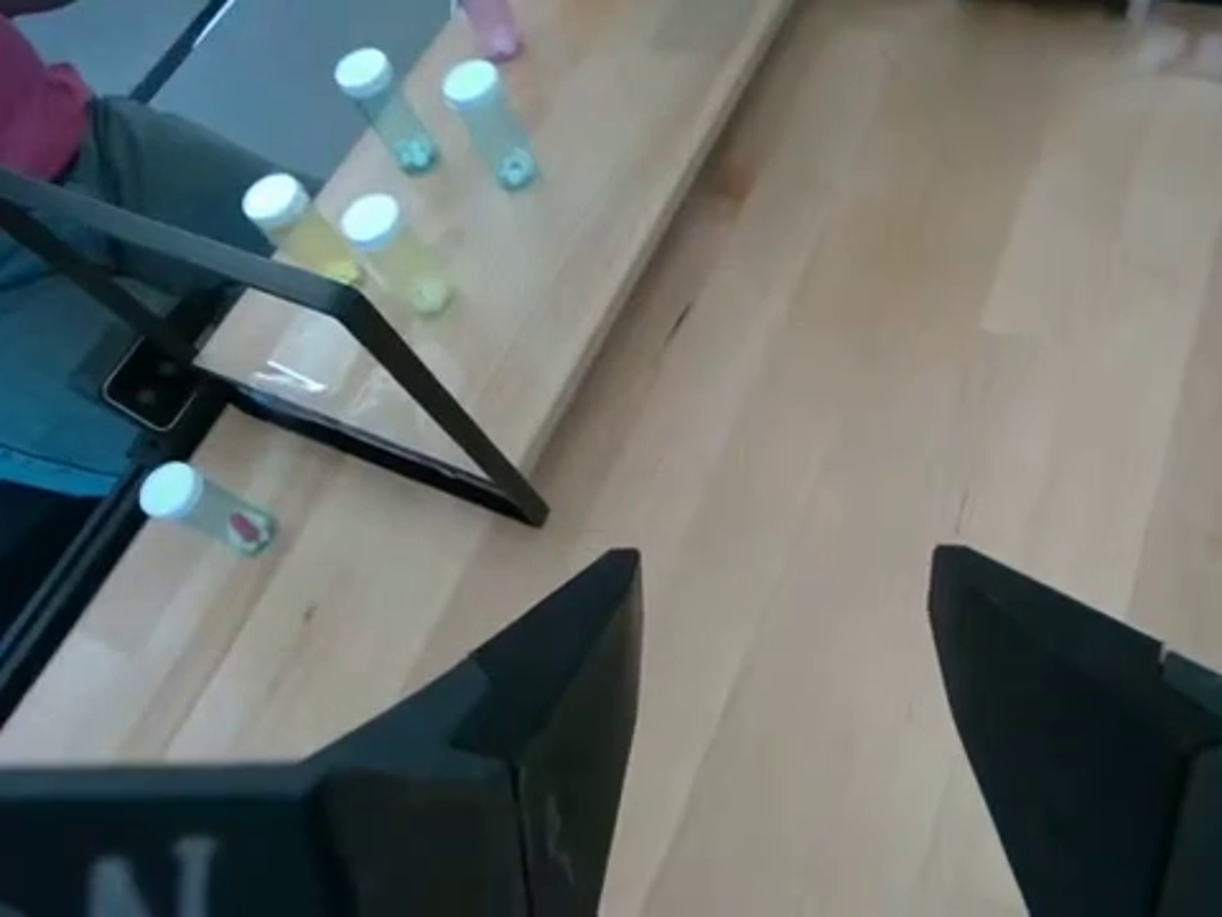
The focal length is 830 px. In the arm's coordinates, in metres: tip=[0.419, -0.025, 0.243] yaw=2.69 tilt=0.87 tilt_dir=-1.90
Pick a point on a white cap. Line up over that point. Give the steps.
White cap: at (362, 67)
Spot straight below the gripper: (836, 804)
Error right in the image: about -0.202 m
Error up in the image: about 0.320 m
Image right, in the arm's axes = (cos(yaw), sin(yaw)) = (cos(2.69), sin(2.69)) = (-0.900, 0.436)
Image up, in the arm's axes = (-sin(yaw), cos(yaw)) = (-0.436, -0.900)
Move = error right * image right + error up * image up = -0.202 * (-0.900, 0.436) + 0.320 * (-0.436, -0.900) = (0.042, -0.376) m
Goal = tip + move = (0.419, -0.025) + (0.042, -0.376) = (0.461, -0.401) m
Distance to move = sqrt(0.042^2 + (-0.376)^2) = 0.378 m
Lined up to begin with (within 0.02 m)? 0.378 >= 0.02, so no
